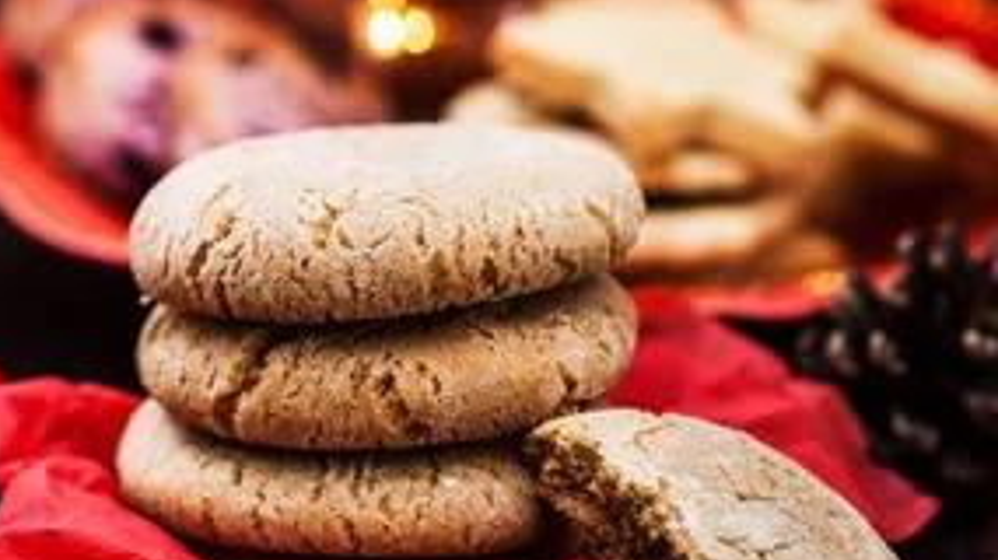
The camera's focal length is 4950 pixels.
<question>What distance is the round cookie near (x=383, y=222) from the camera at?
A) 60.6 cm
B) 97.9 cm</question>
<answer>A</answer>
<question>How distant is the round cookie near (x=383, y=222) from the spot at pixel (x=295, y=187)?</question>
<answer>1.5 cm.</answer>
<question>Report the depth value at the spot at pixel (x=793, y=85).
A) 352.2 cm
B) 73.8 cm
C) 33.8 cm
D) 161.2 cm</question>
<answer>B</answer>
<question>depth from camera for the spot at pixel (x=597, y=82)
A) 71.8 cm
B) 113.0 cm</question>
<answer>A</answer>
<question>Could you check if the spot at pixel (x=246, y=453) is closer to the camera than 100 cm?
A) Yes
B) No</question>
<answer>A</answer>
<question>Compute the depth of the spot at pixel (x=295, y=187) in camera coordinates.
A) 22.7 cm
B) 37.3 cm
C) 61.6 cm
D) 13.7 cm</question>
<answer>C</answer>
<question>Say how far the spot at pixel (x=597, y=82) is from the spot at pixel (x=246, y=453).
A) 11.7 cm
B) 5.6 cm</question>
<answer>A</answer>
